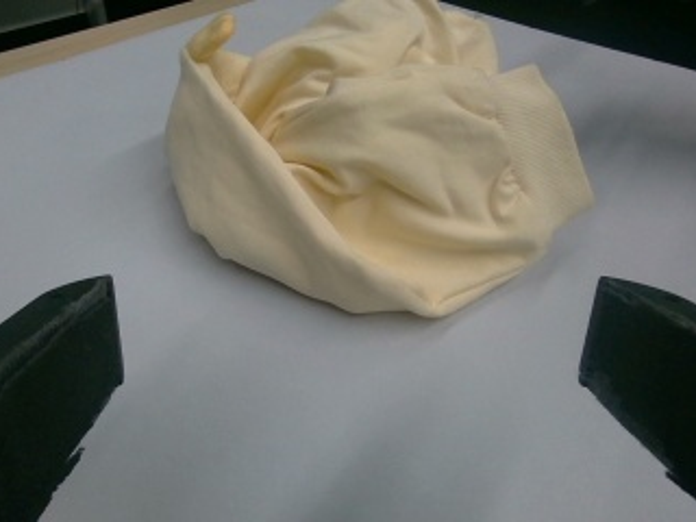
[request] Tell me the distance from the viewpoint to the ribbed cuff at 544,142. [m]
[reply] 0.23 m
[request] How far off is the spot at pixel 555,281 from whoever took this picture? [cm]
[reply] 25 cm
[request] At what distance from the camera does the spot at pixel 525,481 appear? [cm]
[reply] 18 cm
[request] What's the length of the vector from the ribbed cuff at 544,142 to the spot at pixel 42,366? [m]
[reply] 0.23 m
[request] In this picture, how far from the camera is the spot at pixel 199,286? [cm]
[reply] 22 cm
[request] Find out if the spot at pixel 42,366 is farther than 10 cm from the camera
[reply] no
